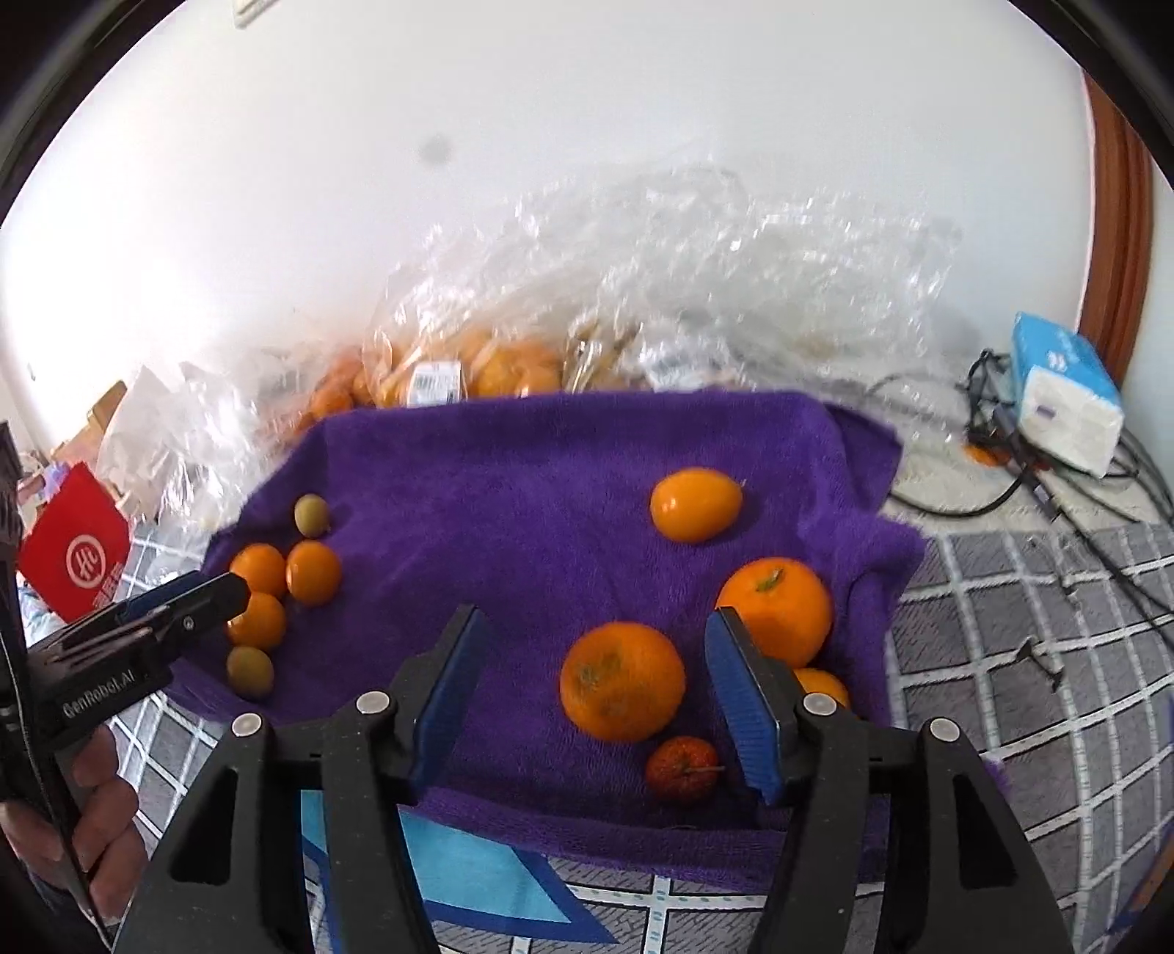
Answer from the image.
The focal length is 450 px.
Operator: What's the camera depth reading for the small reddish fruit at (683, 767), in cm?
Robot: 11.6 cm
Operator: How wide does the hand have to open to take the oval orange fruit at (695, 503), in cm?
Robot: 4.0 cm
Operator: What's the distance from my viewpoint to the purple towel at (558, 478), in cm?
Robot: 24.3 cm
